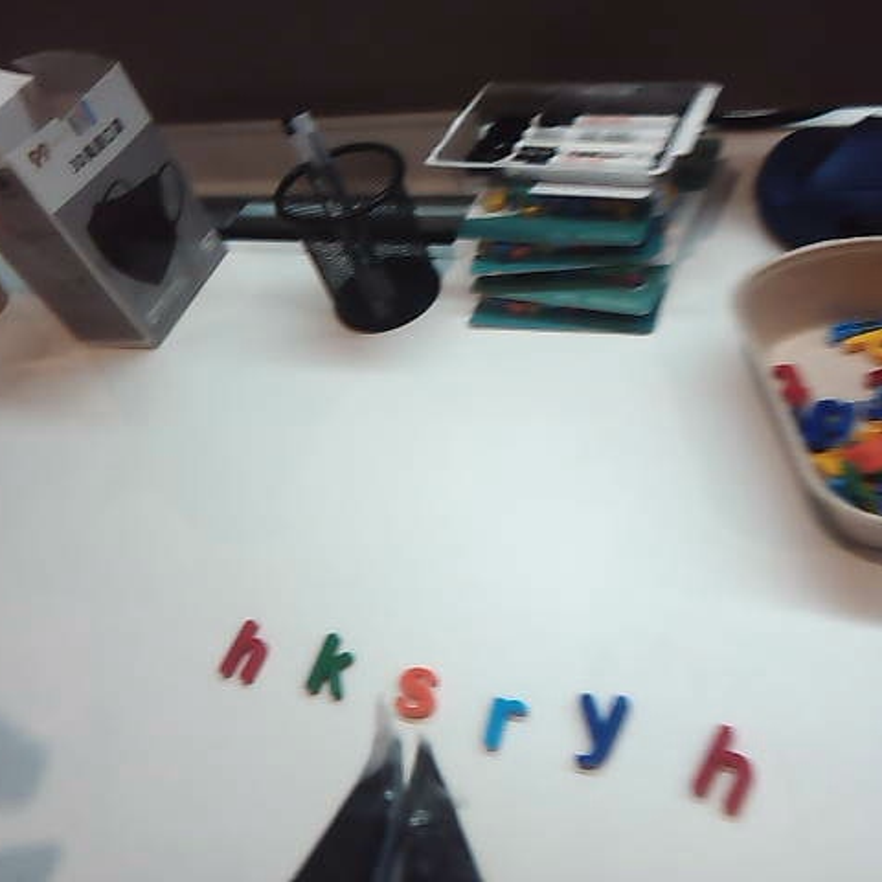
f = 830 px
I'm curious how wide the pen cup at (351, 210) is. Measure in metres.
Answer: 0.075 metres.
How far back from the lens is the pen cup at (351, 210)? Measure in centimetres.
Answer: 53.4 centimetres.
